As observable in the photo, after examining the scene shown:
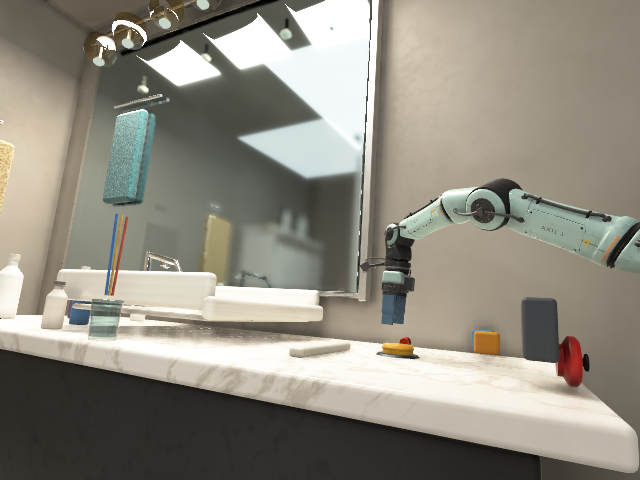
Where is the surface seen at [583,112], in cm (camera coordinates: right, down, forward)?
(81.3, -39.3, 119.8)

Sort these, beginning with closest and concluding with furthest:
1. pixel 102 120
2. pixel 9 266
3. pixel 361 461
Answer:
1. pixel 361 461
2. pixel 9 266
3. pixel 102 120

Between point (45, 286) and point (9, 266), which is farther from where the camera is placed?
point (45, 286)

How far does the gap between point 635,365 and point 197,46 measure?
7.171 ft

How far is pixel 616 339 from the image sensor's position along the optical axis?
105.8 centimetres

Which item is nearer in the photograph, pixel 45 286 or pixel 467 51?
pixel 467 51

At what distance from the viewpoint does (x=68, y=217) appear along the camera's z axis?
2291 millimetres

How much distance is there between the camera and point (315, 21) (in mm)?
1666

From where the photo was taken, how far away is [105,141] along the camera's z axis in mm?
2174

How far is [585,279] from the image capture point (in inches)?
43.89

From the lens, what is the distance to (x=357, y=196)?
1420 millimetres

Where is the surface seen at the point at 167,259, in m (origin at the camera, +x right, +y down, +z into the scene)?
(-0.541, 0.069, 1.377)

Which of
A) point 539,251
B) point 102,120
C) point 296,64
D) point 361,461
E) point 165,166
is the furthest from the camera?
point 102,120

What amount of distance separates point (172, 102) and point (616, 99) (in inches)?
73.09

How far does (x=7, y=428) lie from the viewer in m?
0.933

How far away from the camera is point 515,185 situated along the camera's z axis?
77.0cm

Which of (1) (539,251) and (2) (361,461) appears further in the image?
(1) (539,251)

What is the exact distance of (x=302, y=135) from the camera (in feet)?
5.191

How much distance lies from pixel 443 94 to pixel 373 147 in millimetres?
312

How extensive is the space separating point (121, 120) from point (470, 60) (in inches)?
68.19

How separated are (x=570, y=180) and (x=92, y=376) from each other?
1381mm

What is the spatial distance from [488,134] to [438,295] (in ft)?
1.868

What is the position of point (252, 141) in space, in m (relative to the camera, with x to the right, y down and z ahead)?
(-0.295, -0.430, 1.695)
